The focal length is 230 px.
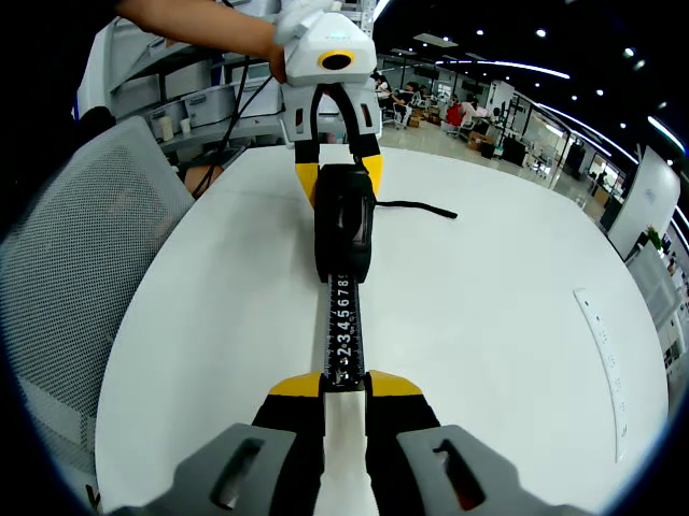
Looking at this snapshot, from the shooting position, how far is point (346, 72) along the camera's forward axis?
0.477ft

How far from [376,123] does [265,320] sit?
20.3 centimetres

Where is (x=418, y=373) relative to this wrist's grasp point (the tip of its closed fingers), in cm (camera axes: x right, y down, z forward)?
(4.6, 1.7, 2.2)

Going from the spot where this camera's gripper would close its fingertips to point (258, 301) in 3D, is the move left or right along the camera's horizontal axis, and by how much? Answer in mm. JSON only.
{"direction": "left", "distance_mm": 80}

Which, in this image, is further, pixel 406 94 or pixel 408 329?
pixel 406 94

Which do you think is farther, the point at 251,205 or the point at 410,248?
the point at 251,205

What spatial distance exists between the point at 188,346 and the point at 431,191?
0.379 meters

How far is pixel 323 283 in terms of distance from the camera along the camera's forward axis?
20.0 cm

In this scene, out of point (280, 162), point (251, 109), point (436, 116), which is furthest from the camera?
point (436, 116)

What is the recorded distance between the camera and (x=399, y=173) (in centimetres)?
38.3

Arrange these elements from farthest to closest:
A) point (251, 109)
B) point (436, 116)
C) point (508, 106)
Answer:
point (436, 116) > point (508, 106) > point (251, 109)

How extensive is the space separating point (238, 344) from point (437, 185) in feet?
1.248

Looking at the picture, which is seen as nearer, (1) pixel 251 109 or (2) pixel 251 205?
(2) pixel 251 205

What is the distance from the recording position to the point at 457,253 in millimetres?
241

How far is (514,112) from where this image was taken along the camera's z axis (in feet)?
10.009

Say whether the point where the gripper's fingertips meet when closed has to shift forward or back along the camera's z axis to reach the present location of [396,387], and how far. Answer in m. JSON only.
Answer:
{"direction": "back", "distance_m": 0.042}

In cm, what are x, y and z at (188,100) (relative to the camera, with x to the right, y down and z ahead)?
(-93.5, -96.7, 81.2)

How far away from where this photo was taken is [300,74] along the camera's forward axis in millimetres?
142

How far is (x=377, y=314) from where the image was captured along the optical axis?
0.594 feet

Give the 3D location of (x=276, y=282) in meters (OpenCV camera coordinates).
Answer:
(-0.065, 0.015, 0.197)

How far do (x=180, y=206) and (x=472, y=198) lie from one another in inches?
19.12

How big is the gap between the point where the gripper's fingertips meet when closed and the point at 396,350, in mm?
46

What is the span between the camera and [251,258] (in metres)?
0.214

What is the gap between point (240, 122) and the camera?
914mm

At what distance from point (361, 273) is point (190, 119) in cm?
149.8

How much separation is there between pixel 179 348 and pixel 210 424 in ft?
0.224

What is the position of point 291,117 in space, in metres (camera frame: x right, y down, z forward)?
(-0.053, -0.136, 0.173)
